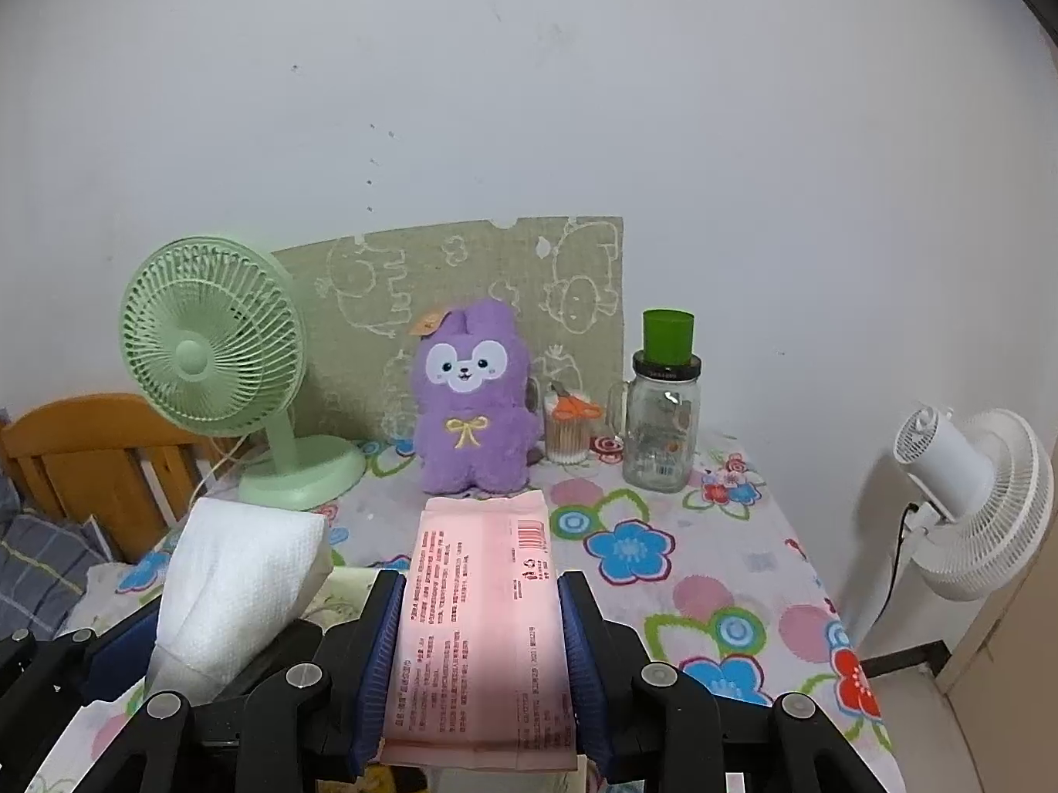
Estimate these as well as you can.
Prompt: To crop the purple plush toy out of this picture while leaving the green desk fan in, which edge, right or left, should the crop come from?
Response: Right.

Prompt: Would pushing the green desk fan to the left, as seen from the camera, move it toward the purple plush toy?
Response: No.

Prompt: If objects in the photo were listed from top to bottom, which of the purple plush toy or the pink tissue pack would come later?
Response: The pink tissue pack.

Prompt: Suppose the pink tissue pack and the green desk fan were aligned directly in front of the lens, one behind the other. Which would hide the other, the green desk fan or the pink tissue pack?
Response: The pink tissue pack.

